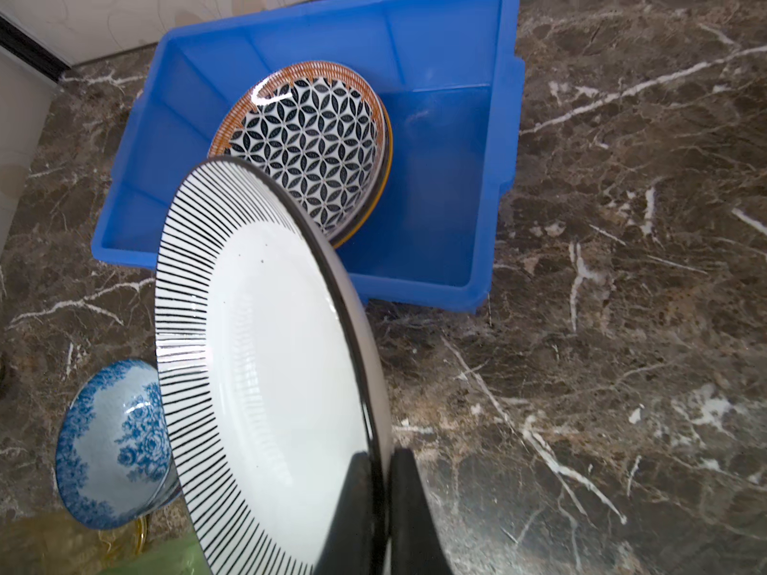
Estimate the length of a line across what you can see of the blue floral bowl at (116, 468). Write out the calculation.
Physical size: about 11.7 cm
Edge pixels: (96, 374), (125, 523)
Size in pixels = sqrt((125 - 96)^2 + (523 - 374)^2) = 152 px
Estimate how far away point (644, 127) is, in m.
0.279
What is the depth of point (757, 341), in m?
0.227
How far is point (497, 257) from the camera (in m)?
0.291
